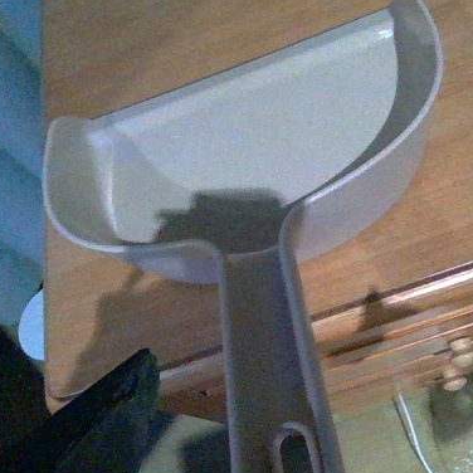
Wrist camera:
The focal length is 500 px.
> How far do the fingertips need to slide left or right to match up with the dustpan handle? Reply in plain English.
Seen from the wrist camera, the dustpan handle is offset from the fingertips by 2.0 cm to the left.
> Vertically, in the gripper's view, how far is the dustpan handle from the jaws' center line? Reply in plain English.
According to the wrist camera, the dustpan handle sits relative to the claw's center line at 5.0 cm down.
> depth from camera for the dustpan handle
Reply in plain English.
Along the camera's viewing axis, the dustpan handle is 16.0 cm out.
